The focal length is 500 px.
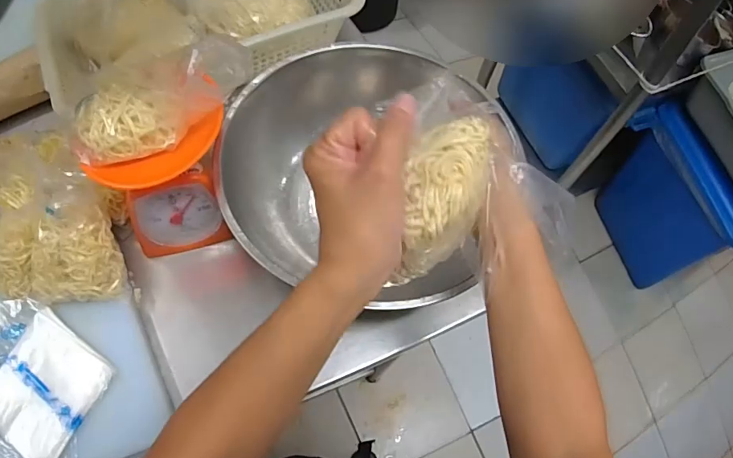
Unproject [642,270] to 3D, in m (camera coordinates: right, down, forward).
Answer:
(0.979, 0.113, 1.543)

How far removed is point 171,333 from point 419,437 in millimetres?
962

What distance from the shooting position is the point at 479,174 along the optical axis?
335 mm

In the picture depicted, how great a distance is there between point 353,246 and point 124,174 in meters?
0.280

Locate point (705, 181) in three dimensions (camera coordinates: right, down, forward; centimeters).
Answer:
(94.6, -16.2, 112.8)

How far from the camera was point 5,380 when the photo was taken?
0.450 metres

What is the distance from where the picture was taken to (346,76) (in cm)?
47.3

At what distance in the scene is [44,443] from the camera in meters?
0.425

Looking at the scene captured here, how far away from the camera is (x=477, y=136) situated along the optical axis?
33.5cm

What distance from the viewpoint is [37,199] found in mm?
427

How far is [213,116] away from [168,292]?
23.5 centimetres

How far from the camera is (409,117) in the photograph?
0.294m

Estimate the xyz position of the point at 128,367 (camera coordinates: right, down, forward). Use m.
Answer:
(-0.260, 0.149, 0.482)

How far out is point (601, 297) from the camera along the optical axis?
1542 millimetres

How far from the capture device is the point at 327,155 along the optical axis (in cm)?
29.0

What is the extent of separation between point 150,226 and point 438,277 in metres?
0.325

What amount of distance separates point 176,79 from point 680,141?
4.186 ft
